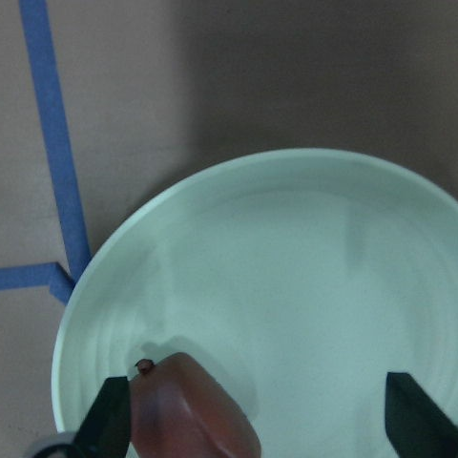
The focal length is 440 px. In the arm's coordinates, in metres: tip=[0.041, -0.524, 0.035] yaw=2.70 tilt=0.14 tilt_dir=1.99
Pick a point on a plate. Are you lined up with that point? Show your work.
Plate: pixel (311, 272)
Where the gripper would land: (237, 337)
Gap right in the image ≈ 0.034 m
Gap up in the image ≈ 0.029 m
Image right, in the arm's axes = (cos(yaw), sin(yaw)) = (cos(2.70), sin(2.70)) = (-0.904, 0.427)
Image up, in the arm's axes = (-sin(yaw), cos(yaw)) = (-0.427, -0.904)
Move = gap right × image right + gap up × image up = 0.034 × (-0.904, 0.427) + 0.029 × (-0.427, -0.904) = (-0.043, -0.012) m
New position = tip + move = (0.041, -0.524) + (-0.043, -0.012) = (-0.002, -0.536) m
Distance to move = √((-0.043)² + (-0.012)²) = 0.045 m
Lined up (within 0.02 m)? 0.045 ≥ 0.02, so no
